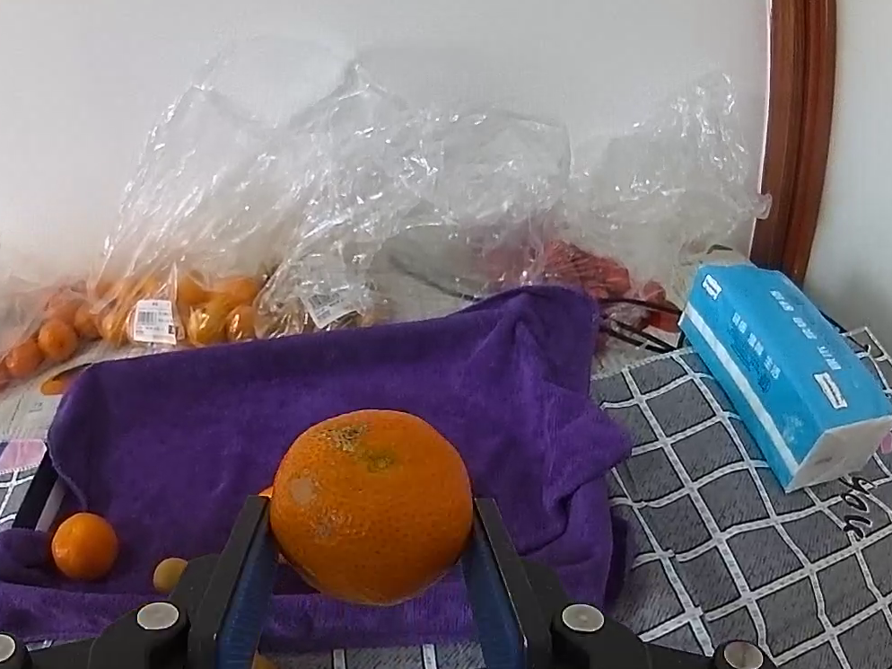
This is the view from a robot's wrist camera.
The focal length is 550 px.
(1) If you use the bigger orange near 371,506 as a reference, is the blue tissue pack on the left or the right in the photo?
A) left
B) right
Solution: B
(2) Is the bigger orange near 371,506 over 8 cm across?
A) No
B) Yes
Solution: A
(3) Against the bigger orange near 371,506, is the blue tissue pack nearer to or farther from the camera? Select closer or farther.
A) closer
B) farther
Solution: B
(4) Taking the bigger orange near 371,506 as the starting point, is the blue tissue pack up or down in the frame?
A) down
B) up
Solution: B
